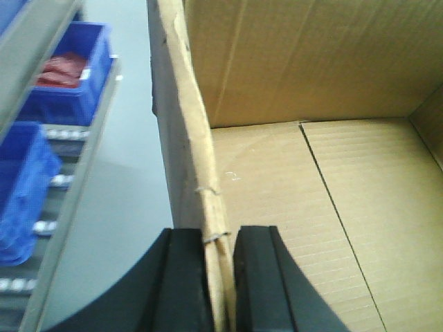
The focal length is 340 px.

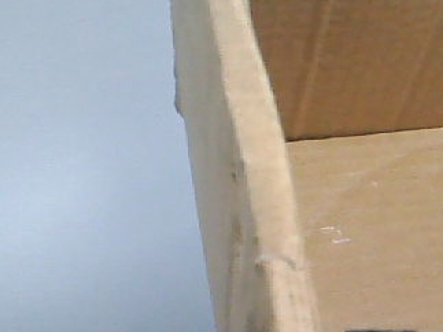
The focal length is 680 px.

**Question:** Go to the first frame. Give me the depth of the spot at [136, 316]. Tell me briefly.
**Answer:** Somewhere near 6.5 cm.

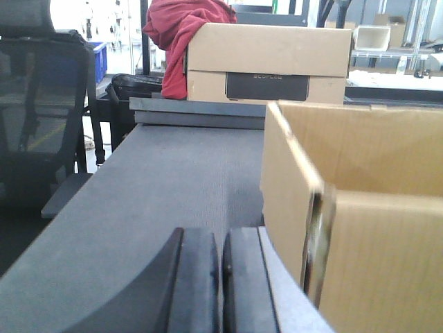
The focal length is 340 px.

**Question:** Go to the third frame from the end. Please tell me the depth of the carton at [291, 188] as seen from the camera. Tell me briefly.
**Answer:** Estimated at 32.4 cm.

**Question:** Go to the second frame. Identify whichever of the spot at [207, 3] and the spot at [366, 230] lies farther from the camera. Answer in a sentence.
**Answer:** It's the spot at [366, 230].

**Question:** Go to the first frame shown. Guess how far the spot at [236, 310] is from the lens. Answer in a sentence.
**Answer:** It's roughly 8.3 cm from the lens.

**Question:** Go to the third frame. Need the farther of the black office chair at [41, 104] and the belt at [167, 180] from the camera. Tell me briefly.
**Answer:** The black office chair.

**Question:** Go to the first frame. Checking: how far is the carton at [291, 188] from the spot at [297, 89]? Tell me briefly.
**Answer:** Around 9.2 cm.

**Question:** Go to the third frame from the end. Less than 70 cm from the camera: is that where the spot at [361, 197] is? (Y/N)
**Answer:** Y.

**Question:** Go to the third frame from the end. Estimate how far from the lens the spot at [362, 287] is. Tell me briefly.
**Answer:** About 29.9 cm from the camera.

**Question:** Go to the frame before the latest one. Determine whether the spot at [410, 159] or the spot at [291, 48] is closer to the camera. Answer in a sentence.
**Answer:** That's the spot at [291, 48].

